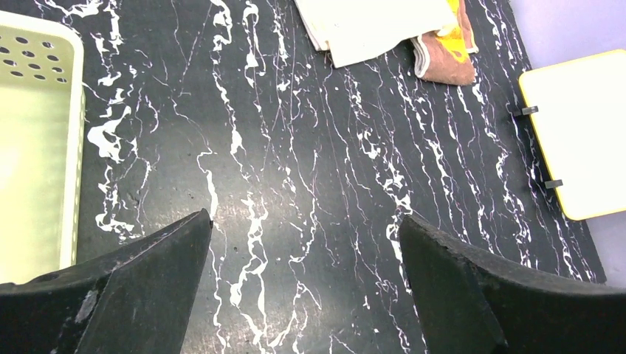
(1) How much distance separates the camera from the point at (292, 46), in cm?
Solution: 42.5 cm.
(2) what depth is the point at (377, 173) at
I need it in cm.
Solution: 43.8 cm.
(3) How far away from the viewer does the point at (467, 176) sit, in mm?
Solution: 525 mm.
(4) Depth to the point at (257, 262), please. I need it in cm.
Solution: 33.5 cm.
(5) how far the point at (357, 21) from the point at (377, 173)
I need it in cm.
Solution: 22.7 cm.
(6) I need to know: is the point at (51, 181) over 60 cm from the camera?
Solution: No.
